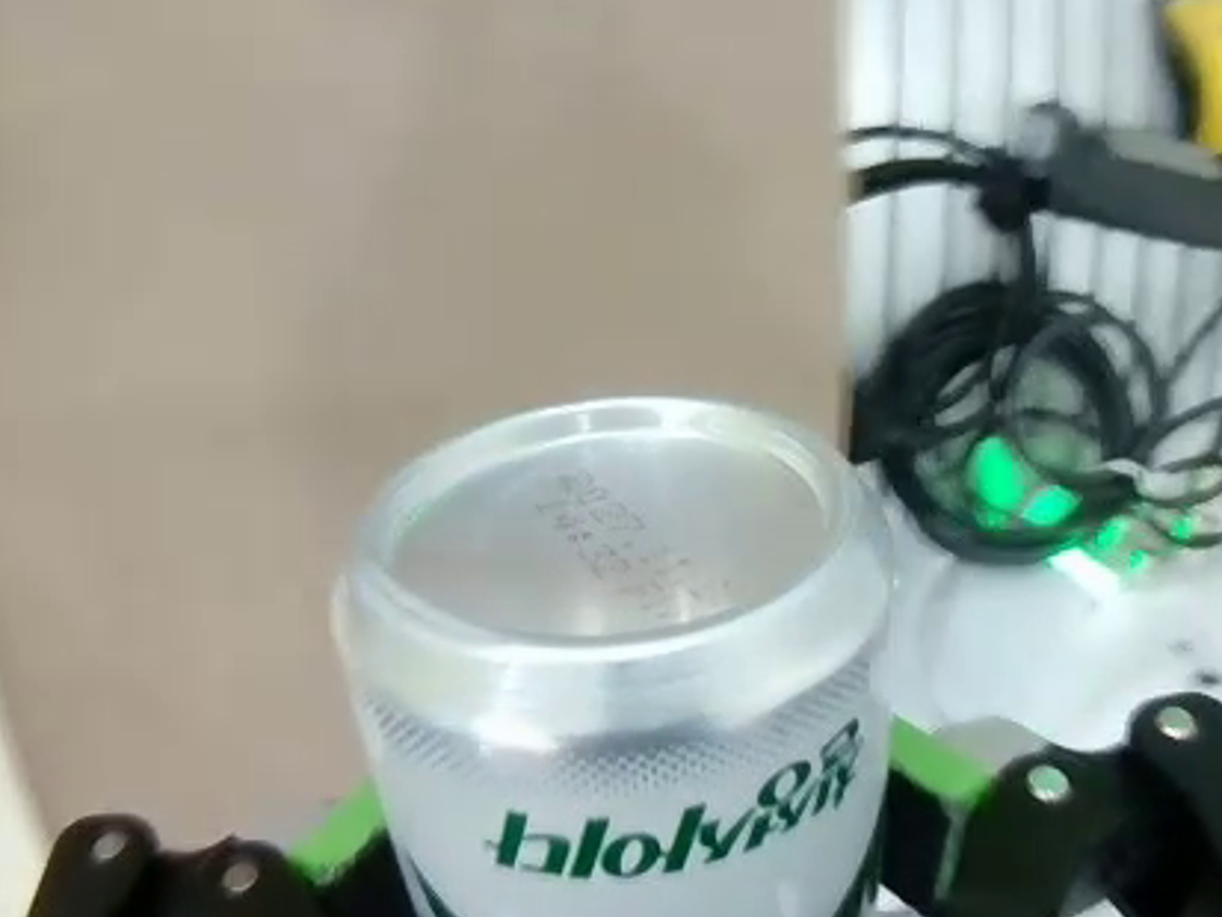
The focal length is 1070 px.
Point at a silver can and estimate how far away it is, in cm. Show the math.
Position in the image: (616, 604)
Endpoints: (362, 730), (876, 698)
Size in pixels = √((876 - 362)² + (730 - 698)²) = 515 px
Actual size ≈ 4.8 cm
Distance from the camera = focal length · actual size / size in pixels = 1070 · 4.8 / 515 = 10.0 cm
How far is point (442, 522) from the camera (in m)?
0.104
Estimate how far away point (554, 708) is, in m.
0.084
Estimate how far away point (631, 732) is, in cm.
8.3
